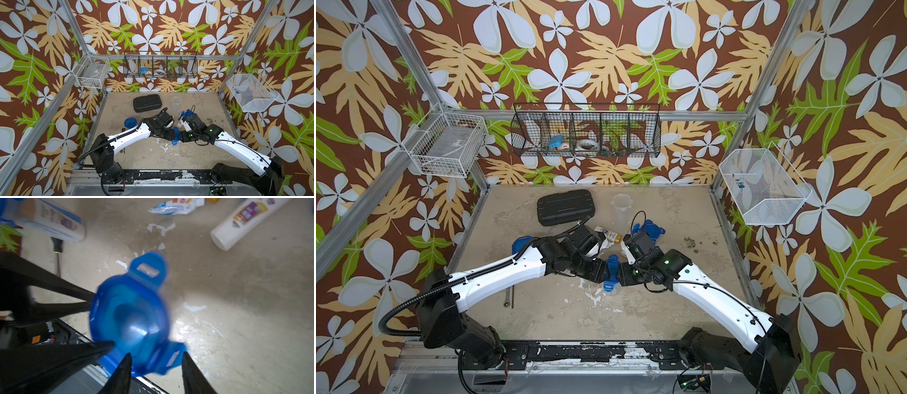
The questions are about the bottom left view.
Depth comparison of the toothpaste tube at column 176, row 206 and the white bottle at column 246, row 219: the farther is the toothpaste tube.
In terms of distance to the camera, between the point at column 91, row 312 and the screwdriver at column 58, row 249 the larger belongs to the screwdriver at column 58, row 249.
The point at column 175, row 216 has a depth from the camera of 0.220 metres.
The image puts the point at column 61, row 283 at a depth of 0.101 metres.
